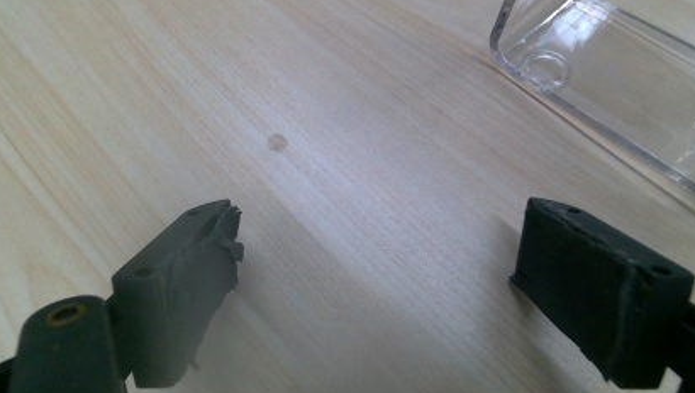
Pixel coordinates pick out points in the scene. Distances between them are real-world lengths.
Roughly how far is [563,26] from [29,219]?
0.631 ft

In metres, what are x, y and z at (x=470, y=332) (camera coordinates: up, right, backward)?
(-0.036, 0.032, -0.097)

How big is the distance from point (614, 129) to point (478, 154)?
4.4 cm

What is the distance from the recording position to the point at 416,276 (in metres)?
0.103

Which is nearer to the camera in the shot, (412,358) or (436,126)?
(412,358)

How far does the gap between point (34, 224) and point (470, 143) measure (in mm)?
141

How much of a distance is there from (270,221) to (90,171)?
65mm

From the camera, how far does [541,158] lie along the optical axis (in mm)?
114

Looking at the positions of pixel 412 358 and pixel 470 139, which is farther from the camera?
pixel 470 139

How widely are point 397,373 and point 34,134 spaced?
0.144m

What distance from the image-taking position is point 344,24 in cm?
13.8

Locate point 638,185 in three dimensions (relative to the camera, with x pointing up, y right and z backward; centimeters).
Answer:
(0.3, 8.6, -11.0)

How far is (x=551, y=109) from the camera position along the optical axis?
120mm

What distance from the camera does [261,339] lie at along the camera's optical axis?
0.325ft

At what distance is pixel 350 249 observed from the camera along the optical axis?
0.107 m

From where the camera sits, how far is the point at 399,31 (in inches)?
5.32

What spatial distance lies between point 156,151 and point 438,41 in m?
0.105

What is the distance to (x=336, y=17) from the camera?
0.457 ft

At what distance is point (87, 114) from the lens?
13.0 cm

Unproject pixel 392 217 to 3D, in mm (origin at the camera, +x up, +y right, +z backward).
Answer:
(-6, 13, -110)
